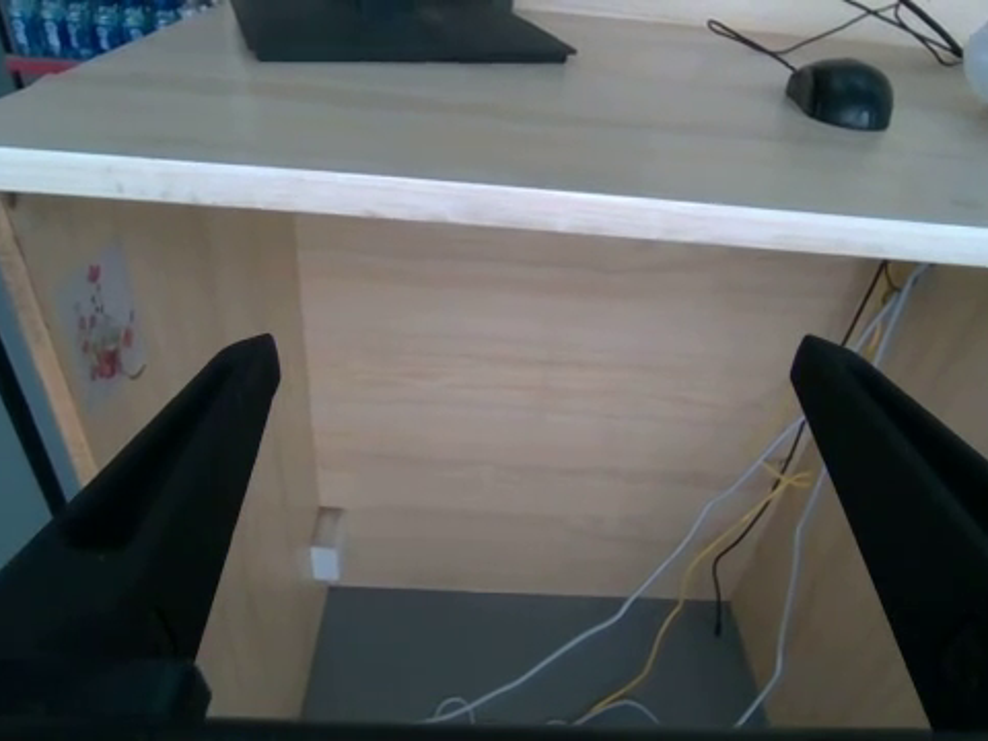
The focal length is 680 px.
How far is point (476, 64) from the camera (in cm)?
45.1
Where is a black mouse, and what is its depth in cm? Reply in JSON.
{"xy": [842, 91], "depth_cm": 40.8}
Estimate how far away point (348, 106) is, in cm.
34.1
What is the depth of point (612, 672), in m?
1.112
